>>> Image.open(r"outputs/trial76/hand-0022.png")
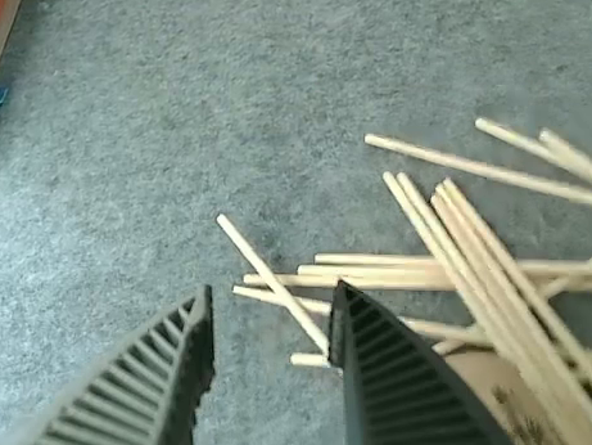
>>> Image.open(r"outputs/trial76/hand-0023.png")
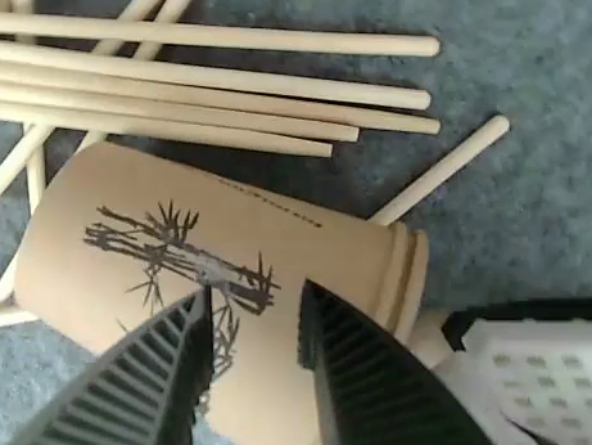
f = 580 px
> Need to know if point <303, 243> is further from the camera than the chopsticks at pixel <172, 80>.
No
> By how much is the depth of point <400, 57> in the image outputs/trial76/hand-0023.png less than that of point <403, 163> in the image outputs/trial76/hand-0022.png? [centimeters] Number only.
17.3
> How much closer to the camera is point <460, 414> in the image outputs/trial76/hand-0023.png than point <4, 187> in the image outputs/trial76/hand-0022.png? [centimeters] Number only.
32.1
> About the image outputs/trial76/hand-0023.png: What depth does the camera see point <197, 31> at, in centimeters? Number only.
16.2
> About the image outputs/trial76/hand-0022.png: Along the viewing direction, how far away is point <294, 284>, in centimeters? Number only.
32.2
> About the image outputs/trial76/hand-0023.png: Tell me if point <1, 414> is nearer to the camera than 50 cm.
Yes
